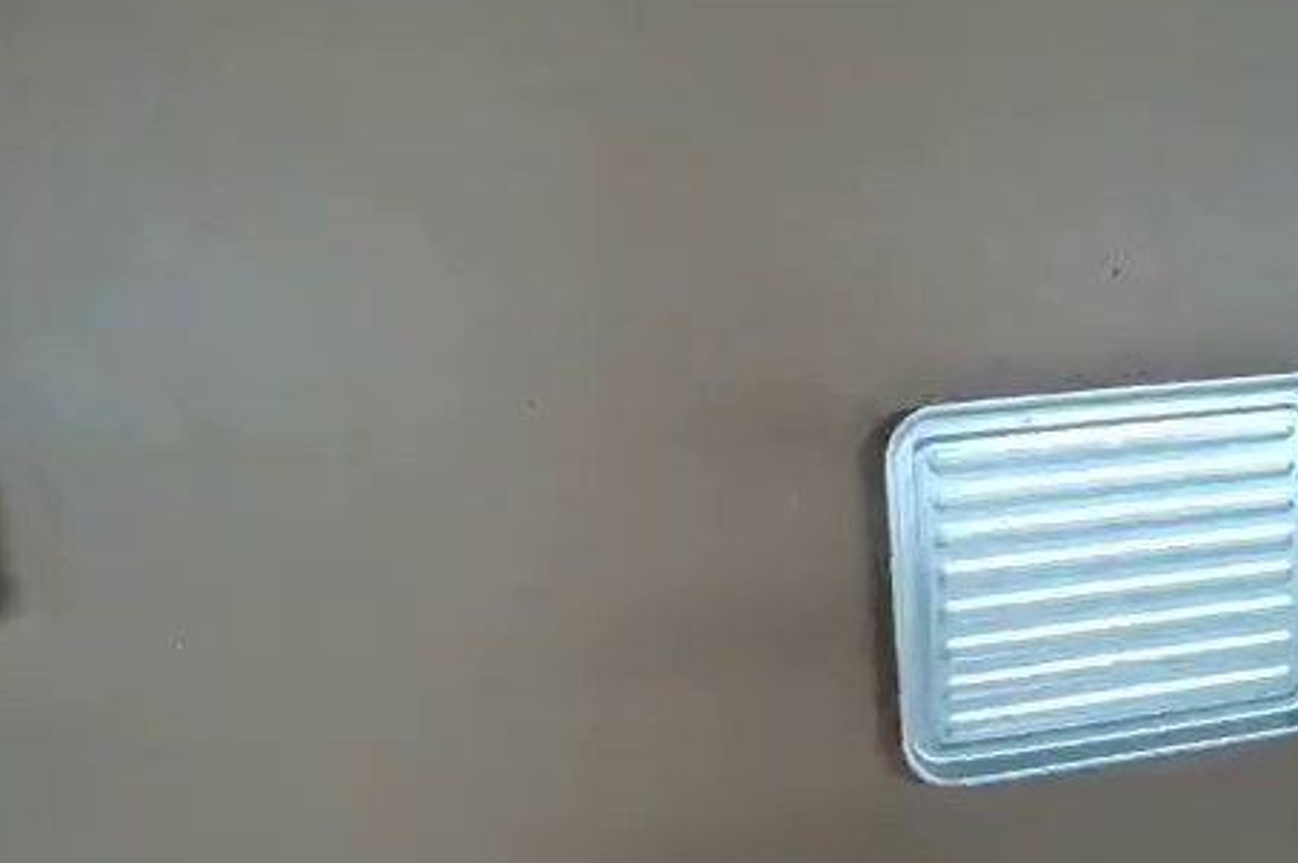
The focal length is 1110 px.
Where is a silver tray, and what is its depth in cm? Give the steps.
Pixel: (1122, 558)
Endpoints: (1109, 389), (1140, 757)
Size in pixels = √((1140 − 1109)² + (757 − 389)²) = 369 px
Real size ≈ 19.8 cm
Distance from the camera = focal length × real size / size in pixels = 1110 × 19.8 / 369 = 59.6 cm
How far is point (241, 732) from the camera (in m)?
0.520
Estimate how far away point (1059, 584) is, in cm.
58.2
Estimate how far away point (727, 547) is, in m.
0.548
